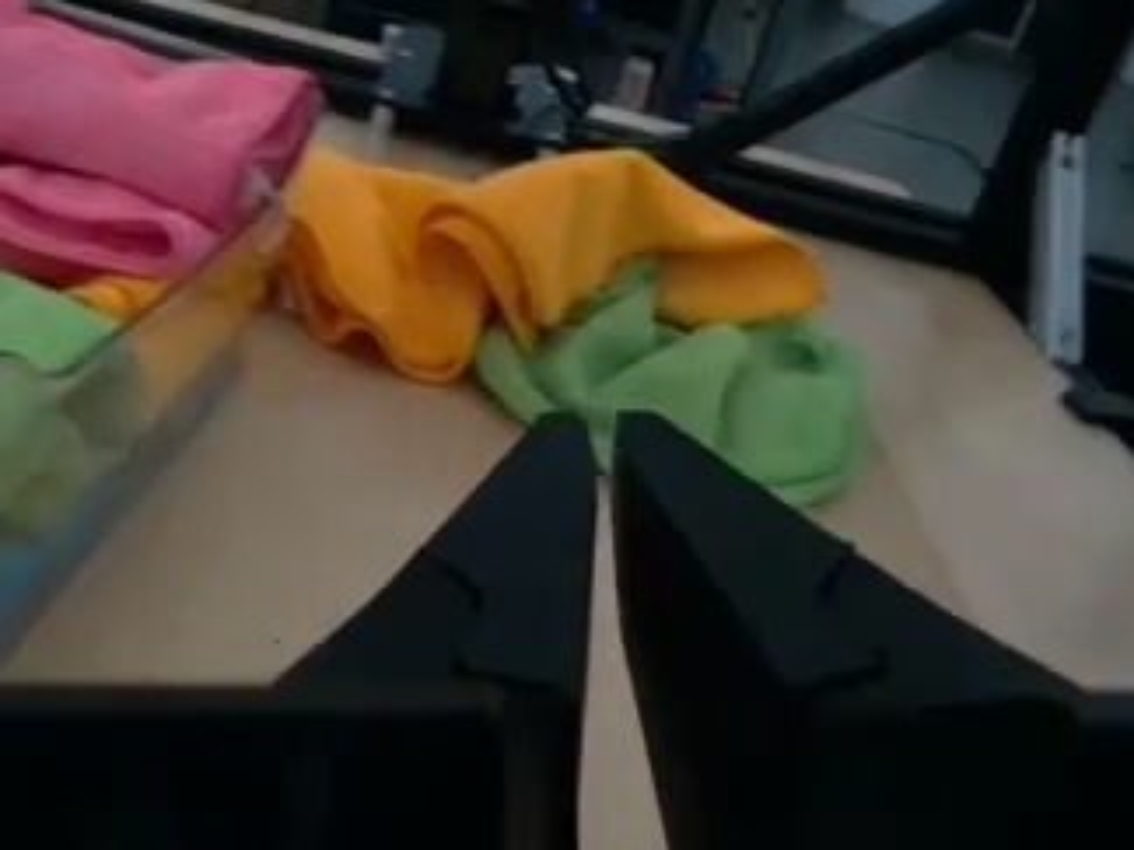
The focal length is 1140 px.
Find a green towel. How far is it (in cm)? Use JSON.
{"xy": [757, 386], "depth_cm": 46.3}
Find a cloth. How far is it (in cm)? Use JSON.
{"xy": [64, 155], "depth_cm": 34.4}
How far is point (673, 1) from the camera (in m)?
3.697
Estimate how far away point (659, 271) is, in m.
0.507
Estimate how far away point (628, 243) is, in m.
0.499
